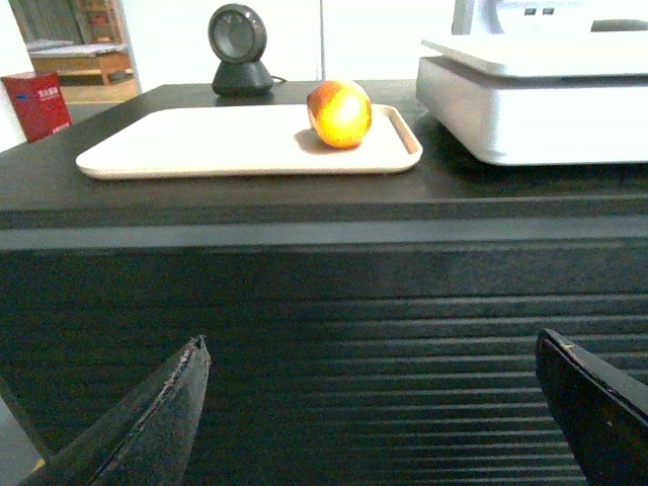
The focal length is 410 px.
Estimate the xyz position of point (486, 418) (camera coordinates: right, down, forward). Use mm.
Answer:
(151, 165, 401)

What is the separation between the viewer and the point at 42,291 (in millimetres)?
336

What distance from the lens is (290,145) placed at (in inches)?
16.54

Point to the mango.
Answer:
(338, 114)

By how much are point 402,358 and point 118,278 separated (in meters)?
0.248

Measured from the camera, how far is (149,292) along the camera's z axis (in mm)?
334

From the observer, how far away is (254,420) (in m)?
0.394

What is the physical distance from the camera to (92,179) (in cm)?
35.5

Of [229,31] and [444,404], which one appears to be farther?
[229,31]

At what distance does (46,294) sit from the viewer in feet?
1.107

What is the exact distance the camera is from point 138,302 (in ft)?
1.112

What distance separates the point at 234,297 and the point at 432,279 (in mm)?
160

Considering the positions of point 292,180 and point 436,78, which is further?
point 436,78

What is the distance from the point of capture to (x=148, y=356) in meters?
0.366

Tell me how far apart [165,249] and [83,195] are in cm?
8.2

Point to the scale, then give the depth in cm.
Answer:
(538, 120), 29.0 cm

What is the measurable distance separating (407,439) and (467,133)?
302 mm

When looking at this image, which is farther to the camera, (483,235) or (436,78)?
(436,78)

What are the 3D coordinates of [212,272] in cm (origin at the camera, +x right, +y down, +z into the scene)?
(-9.6, 1.6, 32.3)
